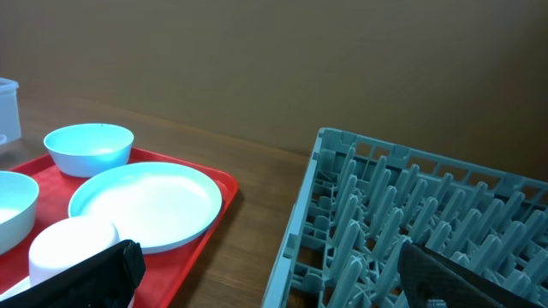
Question: Determine whether the blue bowl seen at (x=98, y=157) is positioned to the right of the gripper in the frame. Return a boolean.
Answer: false

Question: How far should you strafe to line up with the plate seen at (x=158, y=199)?
Answer: left: 0.162 meters

Question: From the camera, how far is the blue bowl seen at (x=98, y=157)?
Answer: 0.394 meters

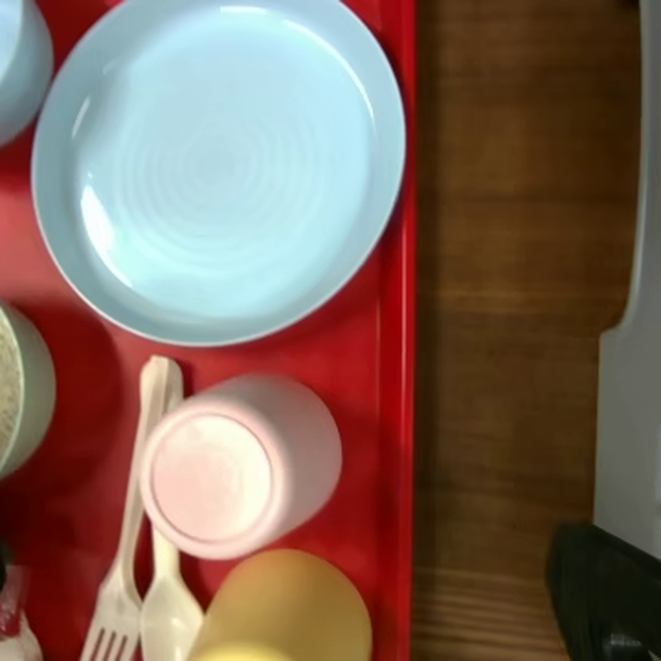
Question: Determine whether the plate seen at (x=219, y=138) is positioned to the right of the gripper in the frame. Return a boolean.
Answer: false

Question: From the camera, how far is the plate?
Answer: 0.303 meters

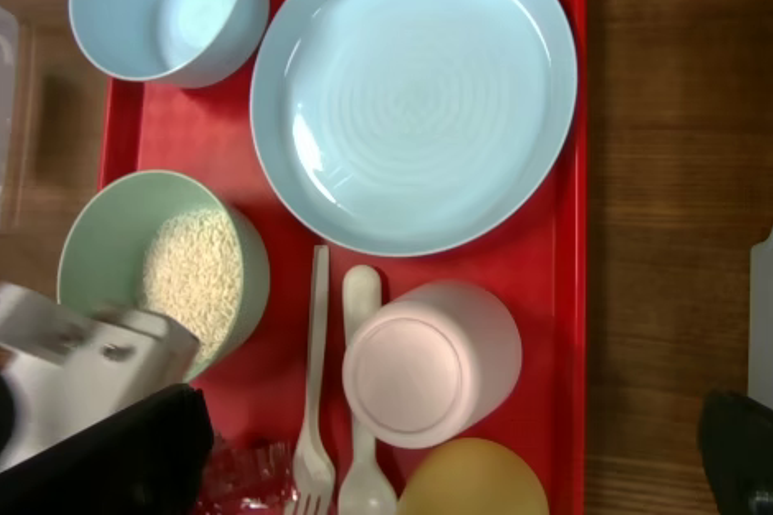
Question: Determine whether the plate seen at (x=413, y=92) is positioned to the right of the gripper in the frame. Return a boolean.
Answer: false

Question: From the camera, how far is the plate?
Answer: 0.309 meters

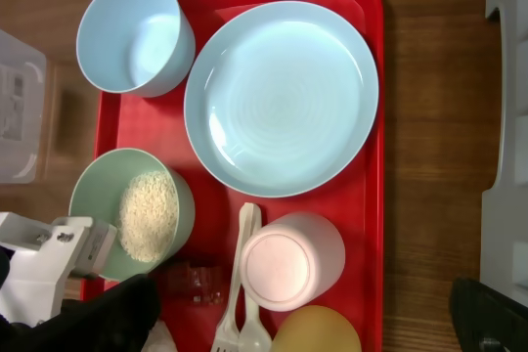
Question: Determine whether the plate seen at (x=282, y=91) is positioned to the right of the gripper in the frame. Return a boolean.
Answer: false

Question: From the camera, how far is the plate?
Answer: 0.310 meters

